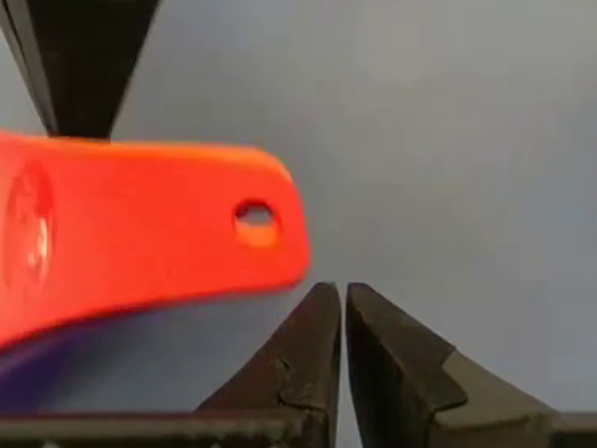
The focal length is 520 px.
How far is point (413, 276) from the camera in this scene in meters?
0.155

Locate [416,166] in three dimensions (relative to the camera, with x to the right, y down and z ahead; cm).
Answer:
(3.9, -1.9, 17.0)

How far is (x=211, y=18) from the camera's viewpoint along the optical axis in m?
0.192

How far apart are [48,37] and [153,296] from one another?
0.058 m

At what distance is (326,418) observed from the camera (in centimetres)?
5.8

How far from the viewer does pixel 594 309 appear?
0.500 ft

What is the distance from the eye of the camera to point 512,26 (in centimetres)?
19.4

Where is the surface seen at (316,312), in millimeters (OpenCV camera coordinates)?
(3, 15, 89)

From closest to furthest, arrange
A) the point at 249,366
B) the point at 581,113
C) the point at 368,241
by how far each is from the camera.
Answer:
the point at 249,366
the point at 368,241
the point at 581,113

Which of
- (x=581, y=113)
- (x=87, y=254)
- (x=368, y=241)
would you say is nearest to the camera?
(x=87, y=254)

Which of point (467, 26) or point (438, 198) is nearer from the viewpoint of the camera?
point (438, 198)

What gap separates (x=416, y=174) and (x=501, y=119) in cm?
3.8

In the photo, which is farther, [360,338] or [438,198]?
[438,198]

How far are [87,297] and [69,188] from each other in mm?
23

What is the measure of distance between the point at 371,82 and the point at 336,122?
2.1cm

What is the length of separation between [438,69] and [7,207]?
146 millimetres

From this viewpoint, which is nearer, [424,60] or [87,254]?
[87,254]

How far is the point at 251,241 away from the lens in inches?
4.76

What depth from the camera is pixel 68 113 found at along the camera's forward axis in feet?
0.387

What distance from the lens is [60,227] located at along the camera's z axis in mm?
104

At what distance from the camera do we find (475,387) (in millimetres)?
64

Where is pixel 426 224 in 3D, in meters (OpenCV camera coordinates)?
(0.040, 0.000, 0.162)

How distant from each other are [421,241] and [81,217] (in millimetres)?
98
